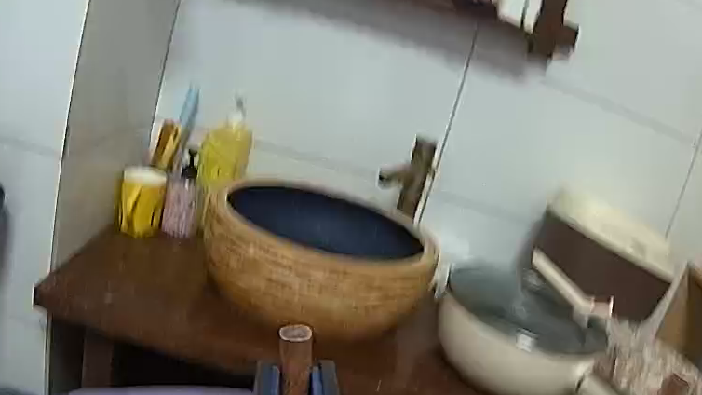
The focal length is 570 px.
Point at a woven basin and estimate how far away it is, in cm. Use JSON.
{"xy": [336, 264], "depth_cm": 76.8}
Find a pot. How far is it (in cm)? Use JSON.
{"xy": [506, 332], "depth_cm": 75.0}
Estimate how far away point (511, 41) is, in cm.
105.2
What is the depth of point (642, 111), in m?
1.060
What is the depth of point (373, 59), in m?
1.092
